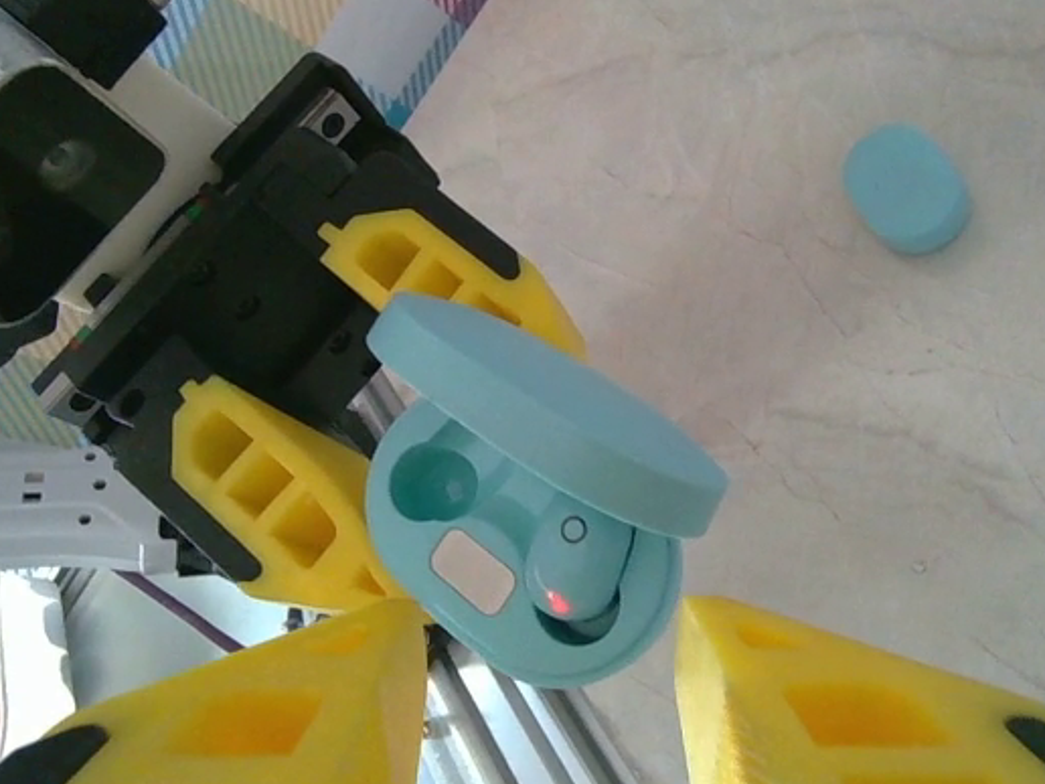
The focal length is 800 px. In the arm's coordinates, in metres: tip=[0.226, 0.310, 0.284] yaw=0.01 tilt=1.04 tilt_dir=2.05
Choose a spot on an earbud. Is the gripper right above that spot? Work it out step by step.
Earbud: pixel (578, 554)
Going straight down, the gripper lands at: (1006, 672)
Offset right in the picture ≈ -0.011 m
Offset up in the picture ≈ 0.014 m
Picture right, in the arm's axes = (cos(yaw), sin(yaw)) = (cos(0.01), sin(0.01)) = (1.000, 0.010)
Picture up, in the arm's axes = (-sin(yaw), cos(yaw)) = (-0.010, 1.000)
Move = offset right × picture right + offset up × picture up = -0.011 × (1.000, 0.010) + 0.014 × (-0.010, 1.000) = (-0.011, 0.014) m
Target = tip + move = (0.226, 0.310) + (-0.011, 0.014) = (0.215, 0.324) m
Distance to move = √((-0.011)² + 0.014²) = 0.018 m
Lined up (within 0.02 m)? 0.018 < 0.02, so yes
